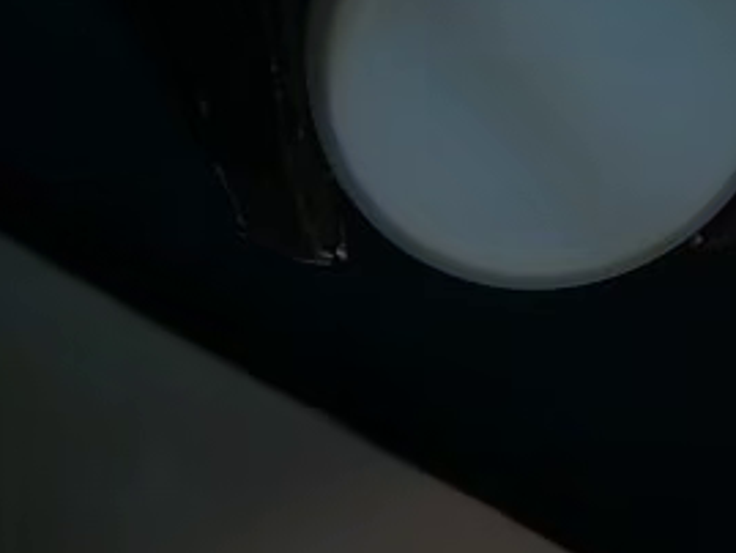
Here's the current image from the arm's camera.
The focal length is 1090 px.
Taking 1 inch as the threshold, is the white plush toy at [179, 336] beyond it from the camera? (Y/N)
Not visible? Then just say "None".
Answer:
None
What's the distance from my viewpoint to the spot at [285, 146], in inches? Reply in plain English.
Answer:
The camera's distance to the spot at [285, 146] comes out to 3.3 inches.
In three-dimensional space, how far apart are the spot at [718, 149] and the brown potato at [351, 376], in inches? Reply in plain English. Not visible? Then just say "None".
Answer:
None
